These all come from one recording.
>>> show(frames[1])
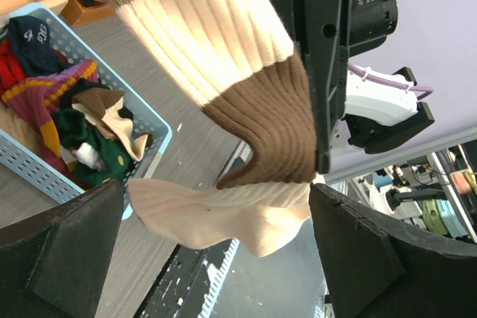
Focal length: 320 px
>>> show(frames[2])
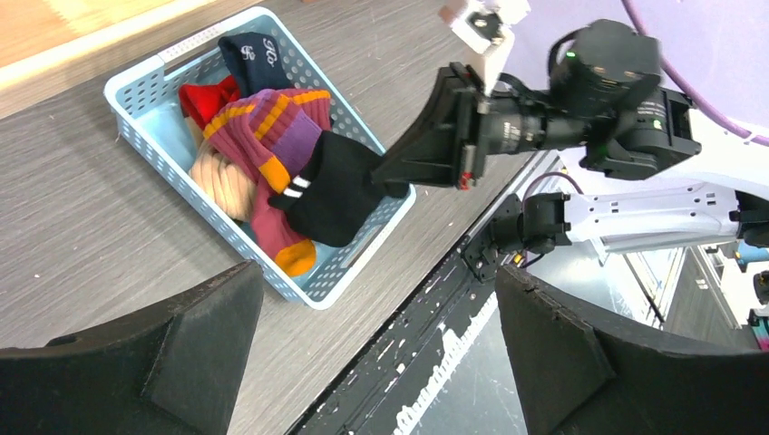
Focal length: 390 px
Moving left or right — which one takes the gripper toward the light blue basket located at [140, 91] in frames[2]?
left
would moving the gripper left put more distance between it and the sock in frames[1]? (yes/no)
no
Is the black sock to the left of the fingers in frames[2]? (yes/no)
yes
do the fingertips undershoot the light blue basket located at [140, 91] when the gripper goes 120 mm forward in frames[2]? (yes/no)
yes
